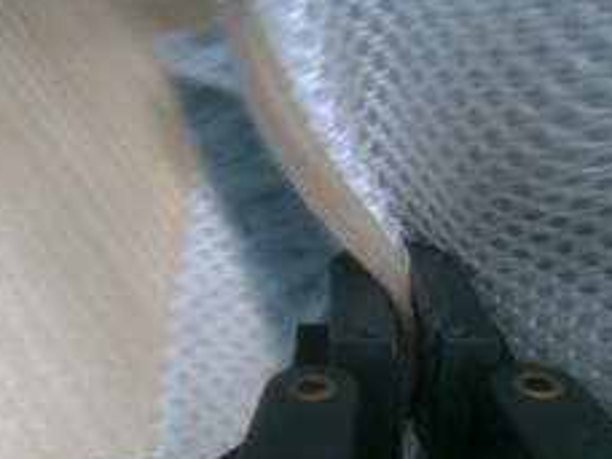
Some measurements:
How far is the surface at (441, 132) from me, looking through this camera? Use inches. 3.7 in, roughly.
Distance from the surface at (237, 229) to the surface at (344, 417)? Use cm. The distance is about 6.9 cm.
